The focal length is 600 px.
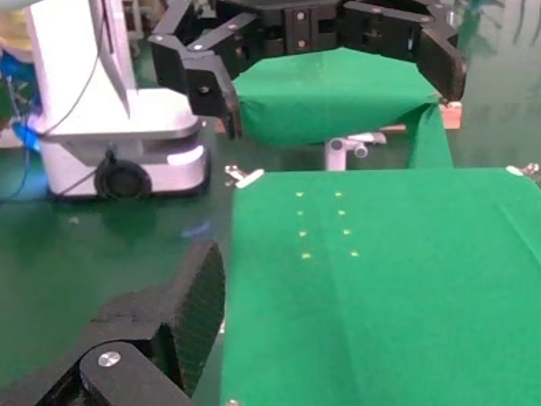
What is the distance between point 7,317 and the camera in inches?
66.86

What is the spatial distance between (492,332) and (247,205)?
1.532ft

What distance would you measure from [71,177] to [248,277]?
133.0 centimetres

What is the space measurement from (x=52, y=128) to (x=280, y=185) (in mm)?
1102

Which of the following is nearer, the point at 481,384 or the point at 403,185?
the point at 481,384

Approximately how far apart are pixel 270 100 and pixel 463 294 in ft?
2.638

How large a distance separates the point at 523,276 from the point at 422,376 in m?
0.252

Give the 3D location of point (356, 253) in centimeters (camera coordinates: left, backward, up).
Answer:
(-13.4, -90.7, -7.7)

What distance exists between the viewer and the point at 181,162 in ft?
6.771

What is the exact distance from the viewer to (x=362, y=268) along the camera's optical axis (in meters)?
0.871

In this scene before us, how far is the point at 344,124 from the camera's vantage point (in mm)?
1476

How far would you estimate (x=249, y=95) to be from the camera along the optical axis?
1482 millimetres

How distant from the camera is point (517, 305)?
0.777 m

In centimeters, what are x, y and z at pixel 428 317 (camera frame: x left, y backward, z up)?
(-21.1, -77.4, -15.3)

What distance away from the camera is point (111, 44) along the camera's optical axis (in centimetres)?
194.6

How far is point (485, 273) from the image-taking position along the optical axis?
33.09 inches

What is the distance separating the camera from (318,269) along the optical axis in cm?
87.6

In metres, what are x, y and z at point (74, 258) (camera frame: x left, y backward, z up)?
(0.567, -1.890, -0.166)

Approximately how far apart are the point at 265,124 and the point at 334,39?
3.845ft
